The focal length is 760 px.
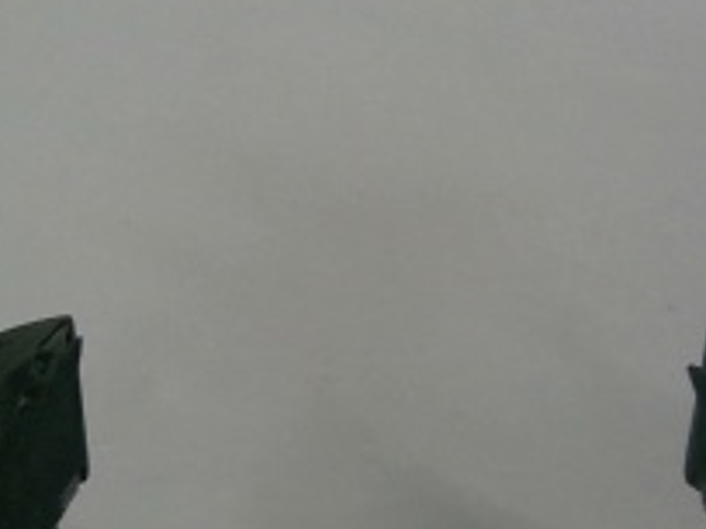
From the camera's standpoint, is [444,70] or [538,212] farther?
[444,70]

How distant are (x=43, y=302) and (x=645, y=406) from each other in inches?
4.89

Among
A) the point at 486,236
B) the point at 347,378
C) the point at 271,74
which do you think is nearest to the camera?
the point at 347,378

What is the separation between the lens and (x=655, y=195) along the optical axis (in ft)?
0.597

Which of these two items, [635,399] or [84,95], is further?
[84,95]

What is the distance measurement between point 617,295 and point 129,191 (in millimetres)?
111

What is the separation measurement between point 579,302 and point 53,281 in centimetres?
11.2

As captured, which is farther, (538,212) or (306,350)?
(538,212)

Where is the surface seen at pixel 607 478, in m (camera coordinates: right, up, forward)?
(0.047, -0.040, 0.139)

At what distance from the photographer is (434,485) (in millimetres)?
137

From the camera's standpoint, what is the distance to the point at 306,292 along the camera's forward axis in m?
0.160

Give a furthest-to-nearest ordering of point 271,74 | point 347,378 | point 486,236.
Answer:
point 271,74 → point 486,236 → point 347,378

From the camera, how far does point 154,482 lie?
0.133 meters

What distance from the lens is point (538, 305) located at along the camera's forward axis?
0.161 meters

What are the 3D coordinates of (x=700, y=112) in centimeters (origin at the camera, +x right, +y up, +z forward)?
(8.9, 3.9, 19.9)

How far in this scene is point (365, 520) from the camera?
13.2cm

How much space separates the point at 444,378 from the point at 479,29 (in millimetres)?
109

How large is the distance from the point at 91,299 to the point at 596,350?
0.105 meters

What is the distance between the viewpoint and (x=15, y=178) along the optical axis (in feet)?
0.572

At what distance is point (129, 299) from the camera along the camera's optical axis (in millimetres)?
156

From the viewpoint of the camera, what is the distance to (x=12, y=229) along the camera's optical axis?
16.6 centimetres

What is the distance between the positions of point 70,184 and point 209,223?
0.035m

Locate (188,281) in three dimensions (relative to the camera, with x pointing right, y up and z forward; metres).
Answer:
(-0.035, -0.004, 0.160)
